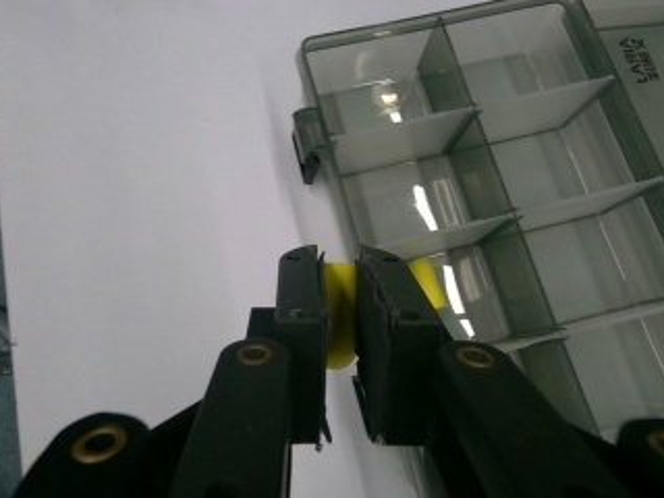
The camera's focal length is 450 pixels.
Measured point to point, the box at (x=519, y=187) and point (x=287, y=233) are 117 millimeters apart.
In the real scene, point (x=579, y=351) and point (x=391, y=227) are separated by 101 millimeters, point to point.
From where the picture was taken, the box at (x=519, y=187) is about 231 millimeters away.
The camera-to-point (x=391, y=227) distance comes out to 221 millimeters.
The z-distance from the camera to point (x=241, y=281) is 209 millimeters.
